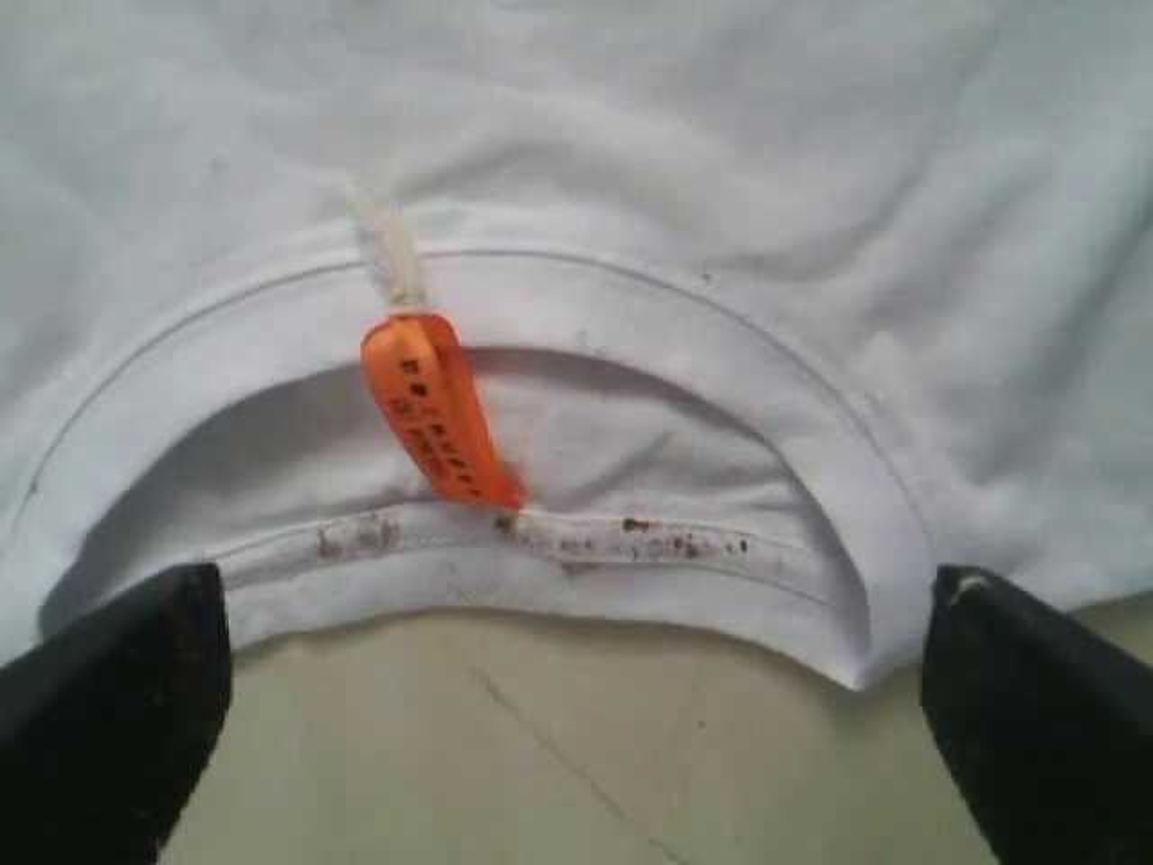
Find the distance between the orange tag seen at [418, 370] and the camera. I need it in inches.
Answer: The orange tag seen at [418, 370] lies at roughly 6 inches from the camera.
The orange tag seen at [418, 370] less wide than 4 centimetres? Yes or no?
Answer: Yes
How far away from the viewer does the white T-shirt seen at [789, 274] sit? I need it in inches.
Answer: The camera sees the white T-shirt seen at [789, 274] at a depth of 7 inches.
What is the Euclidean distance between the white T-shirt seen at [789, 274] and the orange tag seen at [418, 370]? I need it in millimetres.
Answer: The straight-line distance between the white T-shirt seen at [789, 274] and the orange tag seen at [418, 370] is 73 millimetres.
